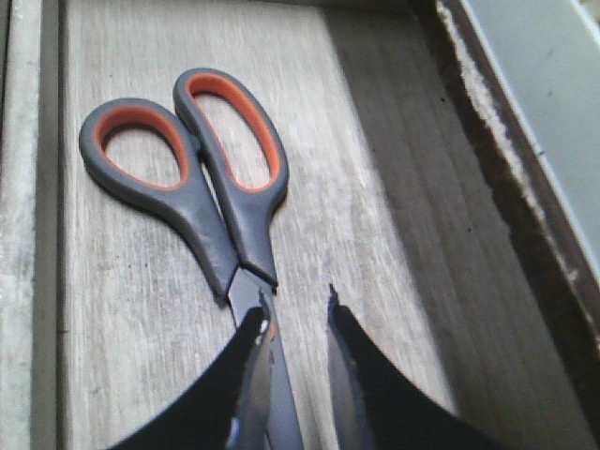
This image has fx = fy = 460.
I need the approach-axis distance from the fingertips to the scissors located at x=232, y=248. ~60 millimetres
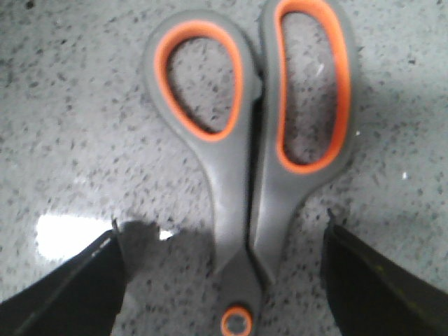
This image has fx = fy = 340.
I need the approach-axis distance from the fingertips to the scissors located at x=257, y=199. ~9 millimetres
